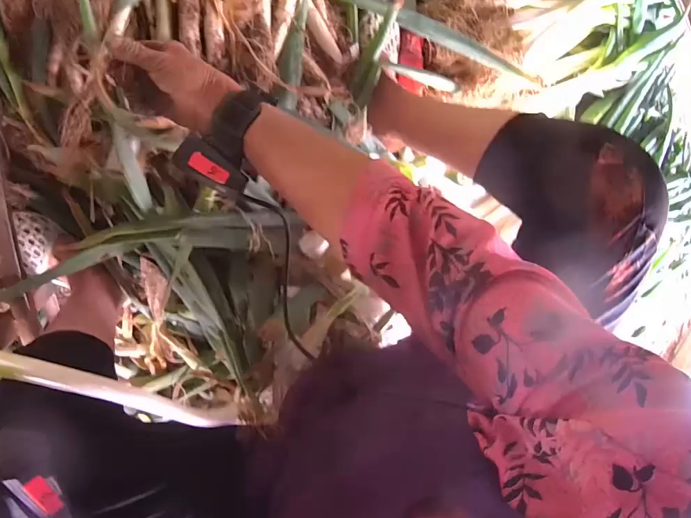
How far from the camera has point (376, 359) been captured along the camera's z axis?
0.455 metres

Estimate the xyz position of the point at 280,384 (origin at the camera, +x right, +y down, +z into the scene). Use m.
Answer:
(-0.082, 0.171, 0.556)

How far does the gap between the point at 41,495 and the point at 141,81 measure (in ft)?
1.255

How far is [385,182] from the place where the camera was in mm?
307

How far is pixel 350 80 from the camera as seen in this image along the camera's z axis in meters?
0.572

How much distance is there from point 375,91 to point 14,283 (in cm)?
53.6

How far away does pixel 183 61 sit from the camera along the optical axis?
329 millimetres

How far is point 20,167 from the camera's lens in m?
0.505

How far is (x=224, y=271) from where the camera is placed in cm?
56.6

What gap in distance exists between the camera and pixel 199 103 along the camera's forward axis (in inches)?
13.68

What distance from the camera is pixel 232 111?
337mm

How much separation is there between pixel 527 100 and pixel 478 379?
1.929 ft

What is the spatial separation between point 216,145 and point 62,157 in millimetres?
307

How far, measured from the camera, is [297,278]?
569 millimetres

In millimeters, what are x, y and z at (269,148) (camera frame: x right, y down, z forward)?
(-61, -92, 343)

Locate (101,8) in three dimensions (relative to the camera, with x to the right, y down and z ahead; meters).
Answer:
(-0.258, -0.289, 0.360)
